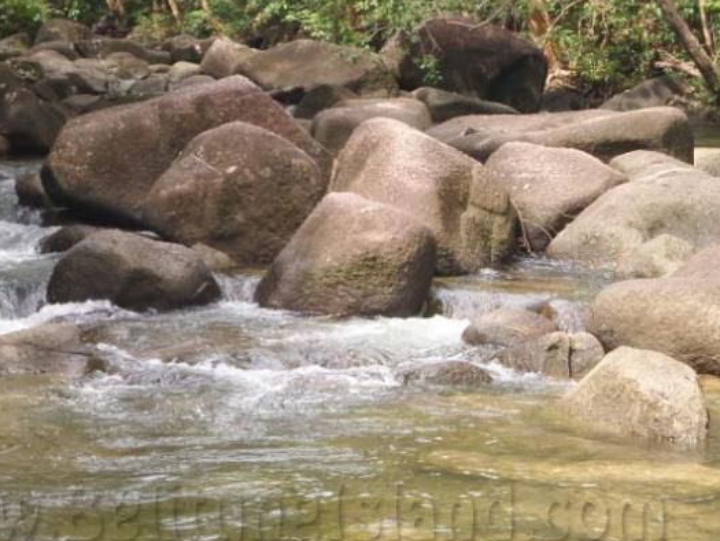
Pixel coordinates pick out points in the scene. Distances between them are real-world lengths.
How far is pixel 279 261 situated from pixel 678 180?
4252 mm

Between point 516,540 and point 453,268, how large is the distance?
652 cm

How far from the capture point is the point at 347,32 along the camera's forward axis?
23701 millimetres

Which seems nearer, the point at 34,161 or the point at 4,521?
the point at 4,521

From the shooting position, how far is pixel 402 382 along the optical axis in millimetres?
9657

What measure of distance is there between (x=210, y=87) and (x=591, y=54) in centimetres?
1334

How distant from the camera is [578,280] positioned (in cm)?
1286

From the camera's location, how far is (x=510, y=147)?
600 inches

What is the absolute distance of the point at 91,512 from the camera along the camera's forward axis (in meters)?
6.95

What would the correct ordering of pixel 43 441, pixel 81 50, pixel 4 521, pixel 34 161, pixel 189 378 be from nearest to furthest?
pixel 4 521 < pixel 43 441 < pixel 189 378 < pixel 34 161 < pixel 81 50

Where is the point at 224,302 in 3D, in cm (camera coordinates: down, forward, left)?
(25, 1203, 105)

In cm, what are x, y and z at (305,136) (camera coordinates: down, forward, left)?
(-127, 1490, 52)

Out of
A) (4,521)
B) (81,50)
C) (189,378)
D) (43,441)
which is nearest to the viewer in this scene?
(4,521)

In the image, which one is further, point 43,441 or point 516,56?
point 516,56

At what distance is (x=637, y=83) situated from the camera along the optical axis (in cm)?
2703

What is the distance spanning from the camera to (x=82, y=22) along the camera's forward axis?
45.3 metres

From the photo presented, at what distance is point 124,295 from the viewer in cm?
1163

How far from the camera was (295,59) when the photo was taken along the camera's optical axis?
24.4m

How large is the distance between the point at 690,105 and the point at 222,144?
44.1 feet

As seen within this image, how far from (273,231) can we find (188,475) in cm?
598

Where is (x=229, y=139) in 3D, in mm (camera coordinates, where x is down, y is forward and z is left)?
(-1144, 13623, 1138)

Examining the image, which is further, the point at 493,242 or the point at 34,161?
the point at 34,161

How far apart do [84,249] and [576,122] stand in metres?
7.24
